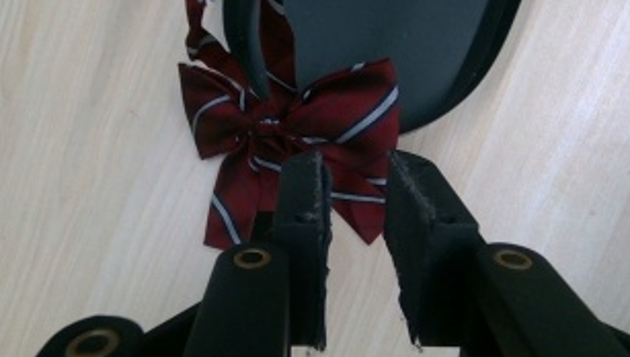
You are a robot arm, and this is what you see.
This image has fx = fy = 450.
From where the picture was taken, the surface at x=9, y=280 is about 12.0 inches away.
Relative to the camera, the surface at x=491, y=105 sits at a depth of 9.8 inches.
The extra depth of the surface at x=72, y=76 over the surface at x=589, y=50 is 2.0 inches.
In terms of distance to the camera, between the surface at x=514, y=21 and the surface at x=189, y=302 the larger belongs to the surface at x=189, y=302.
